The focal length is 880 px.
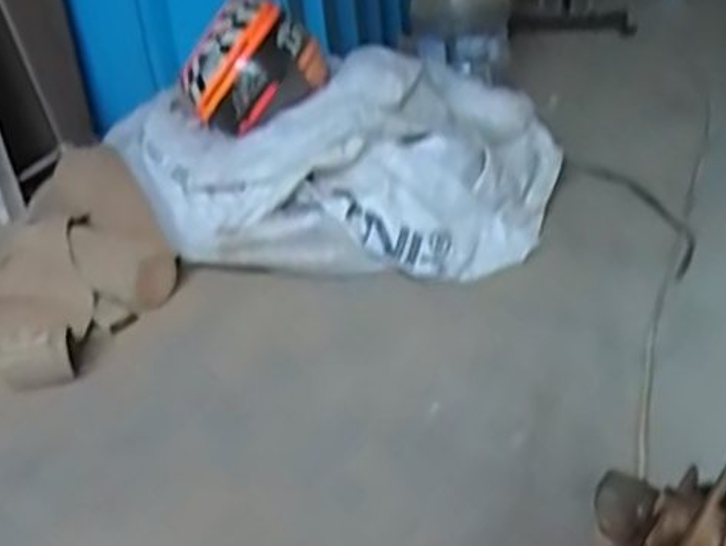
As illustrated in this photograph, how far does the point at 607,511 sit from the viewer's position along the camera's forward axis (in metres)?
0.369

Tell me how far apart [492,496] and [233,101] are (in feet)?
2.810

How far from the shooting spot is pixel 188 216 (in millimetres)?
1643

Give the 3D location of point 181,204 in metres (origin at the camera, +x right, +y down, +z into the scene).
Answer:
(-0.336, -0.127, 1.636)

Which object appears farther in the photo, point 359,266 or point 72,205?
point 72,205

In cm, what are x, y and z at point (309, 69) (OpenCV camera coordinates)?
(-9.7, -36.9, 160.8)

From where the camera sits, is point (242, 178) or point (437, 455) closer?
point (437, 455)

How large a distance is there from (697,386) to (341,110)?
2.442ft

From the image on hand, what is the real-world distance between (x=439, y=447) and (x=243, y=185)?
63.5 centimetres

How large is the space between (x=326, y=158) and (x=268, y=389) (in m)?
0.419

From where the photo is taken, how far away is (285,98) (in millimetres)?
1598

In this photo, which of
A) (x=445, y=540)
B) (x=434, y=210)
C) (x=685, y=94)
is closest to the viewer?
(x=445, y=540)

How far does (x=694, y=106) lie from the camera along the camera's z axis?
219.6 centimetres

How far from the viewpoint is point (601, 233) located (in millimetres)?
1656

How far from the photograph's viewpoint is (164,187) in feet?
5.430

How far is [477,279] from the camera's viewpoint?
1.587 meters

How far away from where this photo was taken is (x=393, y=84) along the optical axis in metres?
1.580

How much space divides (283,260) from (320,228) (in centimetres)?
9.1

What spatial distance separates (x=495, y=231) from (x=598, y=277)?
199mm

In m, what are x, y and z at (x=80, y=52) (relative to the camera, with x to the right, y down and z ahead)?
(-0.632, -0.492, 1.983)

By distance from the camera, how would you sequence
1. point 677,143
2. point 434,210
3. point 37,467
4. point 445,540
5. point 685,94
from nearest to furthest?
point 445,540, point 37,467, point 434,210, point 677,143, point 685,94

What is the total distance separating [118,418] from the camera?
1.281 metres

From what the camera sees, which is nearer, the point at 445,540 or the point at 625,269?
the point at 445,540
